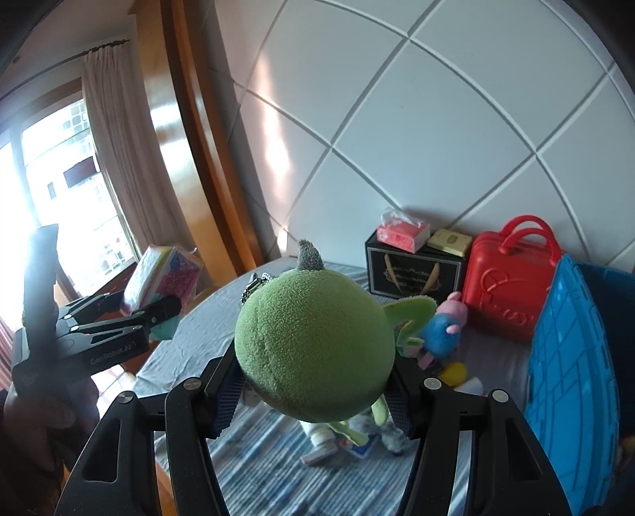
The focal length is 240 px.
the point at (339, 480) depth from viewpoint: 33.0 centimetres.
sensor-to-point at (385, 341) distance: 8.0 centimetres.
farther object (the point at (356, 389) | the point at (213, 242)): The point at (213, 242).
nearer item, the point at (402, 470) vs the point at (130, 125): The point at (402, 470).
the point at (513, 355) depth value: 42.8 centimetres.
